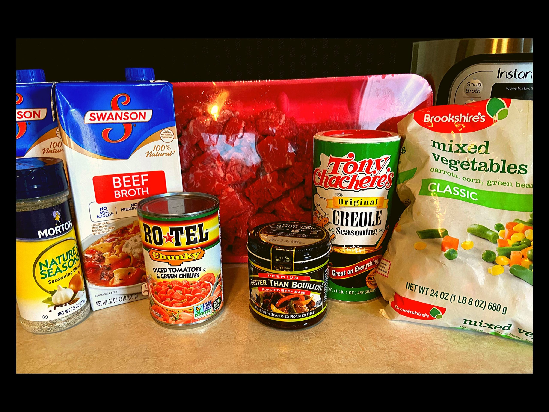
> Before I do anything, I need to know how wide the red plastic tray is.
Around 0.305 meters across.
> What's the camera depth reading for the red plastic tray?
The depth is 0.598 meters.
> Give an estimate of the overall length of the swanson beef broth carton @ (117,174).
Approximately 0.249 meters.
